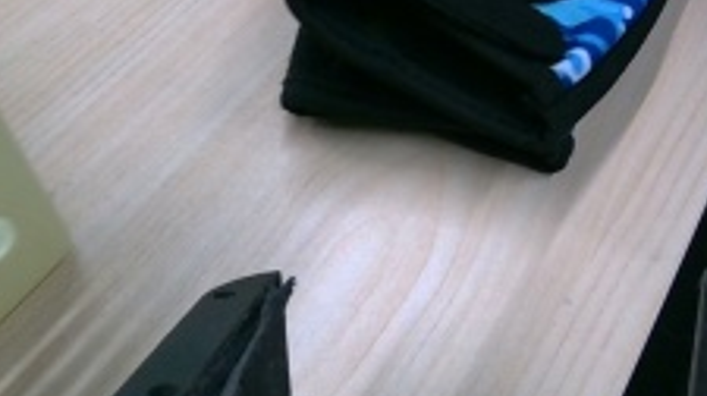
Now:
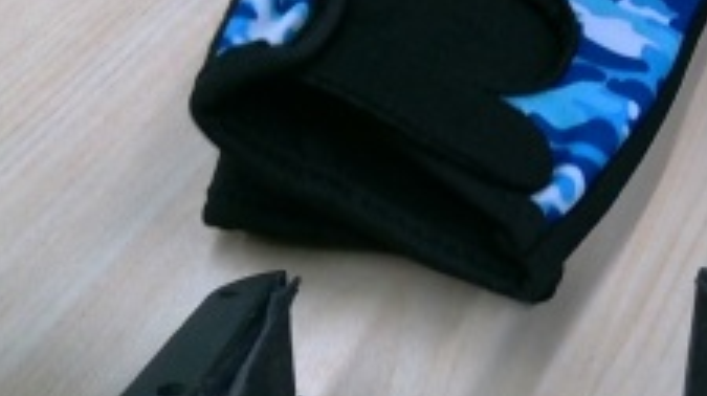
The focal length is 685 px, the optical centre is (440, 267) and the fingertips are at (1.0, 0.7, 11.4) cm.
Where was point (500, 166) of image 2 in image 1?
[524, 41]
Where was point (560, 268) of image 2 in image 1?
[572, 136]
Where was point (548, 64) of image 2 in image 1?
out of view
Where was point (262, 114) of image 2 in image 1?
[336, 3]
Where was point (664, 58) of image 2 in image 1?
out of view
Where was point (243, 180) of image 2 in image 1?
[320, 57]
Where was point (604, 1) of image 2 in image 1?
out of view
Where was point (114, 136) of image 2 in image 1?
[199, 49]
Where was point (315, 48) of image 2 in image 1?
out of view
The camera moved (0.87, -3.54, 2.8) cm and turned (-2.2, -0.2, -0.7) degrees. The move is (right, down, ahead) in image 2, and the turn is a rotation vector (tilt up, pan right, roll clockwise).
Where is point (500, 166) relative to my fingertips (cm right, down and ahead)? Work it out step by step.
In image 1: (524, 41)
Lens distortion: small
Corrected for the turn = (524, 41) rotated by (2.2, 0.2, 0.7) degrees = (531, 12)
Shift in y = 12 - 166 = -154 px
Pixels from centre = 12 - 267 = -255 px
Depth = (focal length * move down - pixels from centre * move ahead) / shift = (685 * (-3.54) - (-255) * 2.8) / (-154) = (-2424.9 - (-714)) / (-154) = -1710.9 / (-154) = 11.1 cm
Right of the camera = (x - centre x) * depth / focal length = (500 - 440) * 11.1 / 685 = 1.0 cm
Down from the camera = (y - centre y) * depth / focal length = (166 - 267) * 11.1 / 685 = -1.6 cm
From the fingertips = (right, down, depth) - fingertips = (1.0, -1.6, 11.1) - (1.0, 0.7, 11.4) = (0.0, -2.3, -0.3) cm
Would closing now pinch that exact spot? no
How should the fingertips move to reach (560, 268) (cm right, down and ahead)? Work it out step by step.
In image 1: (572, 136)
Lens distortion: small
Corrected for the turn = (572, 136) rotated by (2.2, 0.2, 0.7) degrees = (577, 110)
Shift in y = 110 - 268 = -158 px
Pixels from centre = 110 - 267 = -157 px
Depth = (focal length * move down - pixels from centre * move ahead) / shift = (685 * (-3.54) - (-157) * 2.8) / (-158) = (-2424.9 - (-439.6)) / (-158) = -1985.3 / (-158) = 12.6 cm
Right of the camera = (x - centre x) * depth / focal length = (560 - 440) * 12.6 / 685 = 2.2 cm
Down from the camera = (y - centre y) * depth / focal length = (268 - 267) * 12.6 / 685 = 0.0 cm
From the fingertips = (right, down, depth) - fingertips = (2.2, 0.0, 12.6) - (1.0, 0.7, 11.4) = (1.2, -0.7, 1.2) cm
Would closing now pinch that exact spot? maybe
